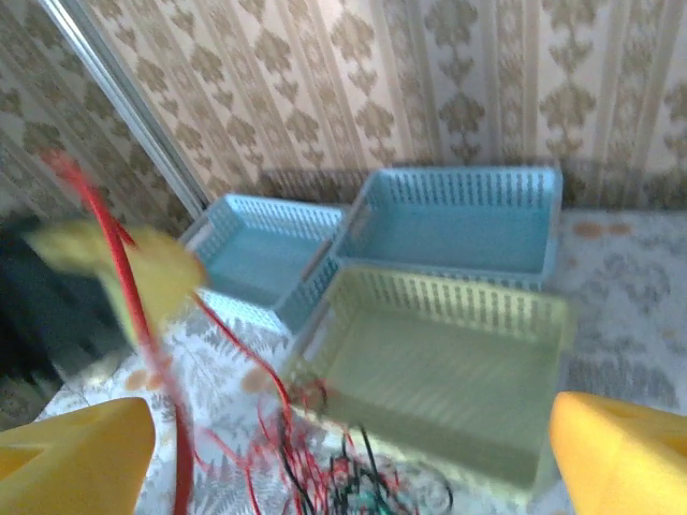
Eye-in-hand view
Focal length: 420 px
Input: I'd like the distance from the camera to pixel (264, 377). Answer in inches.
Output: That's 23.5 in.
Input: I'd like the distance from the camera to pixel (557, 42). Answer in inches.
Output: That's 20.0 in.
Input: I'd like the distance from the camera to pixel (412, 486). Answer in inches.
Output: That's 17.5 in.
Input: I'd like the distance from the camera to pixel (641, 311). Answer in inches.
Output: That's 19.7 in.
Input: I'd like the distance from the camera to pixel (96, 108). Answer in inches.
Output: That's 31.1 in.
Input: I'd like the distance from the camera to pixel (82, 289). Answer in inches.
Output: That's 6.2 in.
